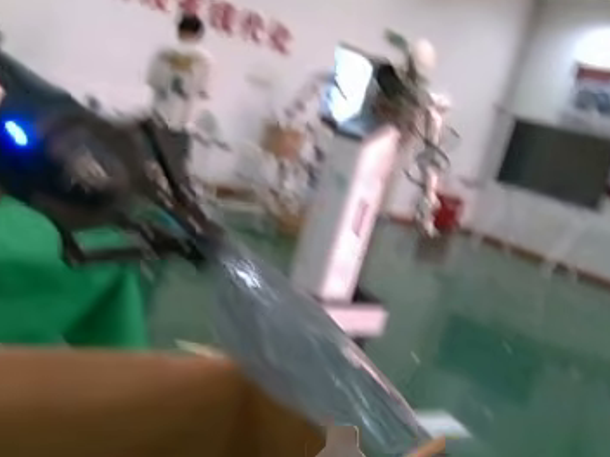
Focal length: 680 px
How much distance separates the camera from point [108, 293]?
~161.7 centimeters
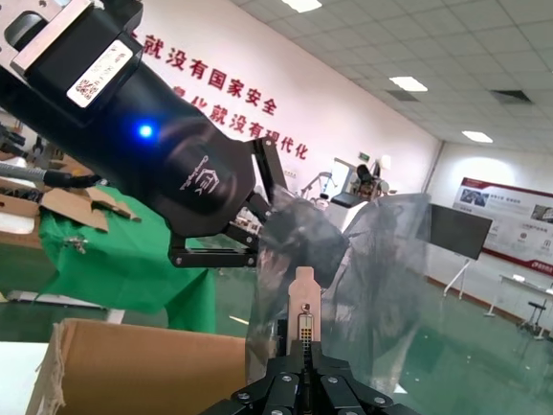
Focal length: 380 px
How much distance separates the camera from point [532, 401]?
~323.5 centimeters
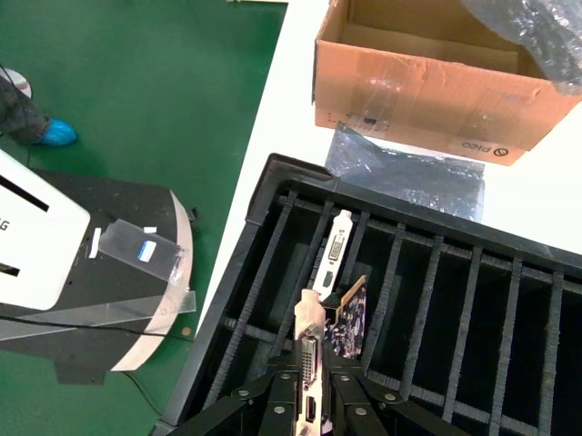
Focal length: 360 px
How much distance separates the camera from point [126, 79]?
~154.3 centimeters
